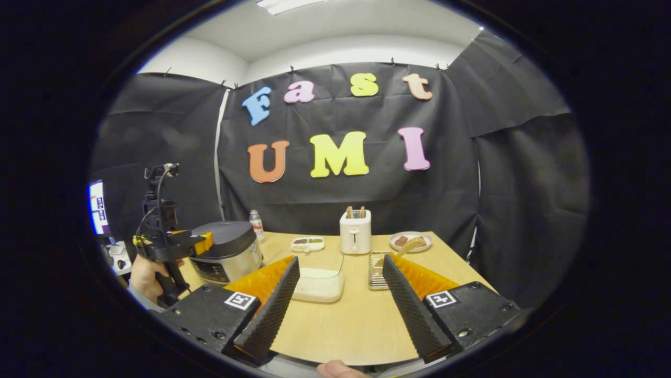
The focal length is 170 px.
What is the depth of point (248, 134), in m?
1.076
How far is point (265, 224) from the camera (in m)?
1.085
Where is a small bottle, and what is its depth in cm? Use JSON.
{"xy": [257, 225], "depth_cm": 78.0}
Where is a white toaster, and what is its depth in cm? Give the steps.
Location: (354, 239)
Opposite edges: (339, 231), (371, 231)
Apparent span = 371 - 339 = 32 px
Physical span ≈ 12.8 cm
Depth = focal length * physical span / apparent span = 170 * 12.8 / 32 = 68.0 cm
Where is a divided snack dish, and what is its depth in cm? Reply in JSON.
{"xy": [306, 243], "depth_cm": 77.4}
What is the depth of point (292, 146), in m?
1.045
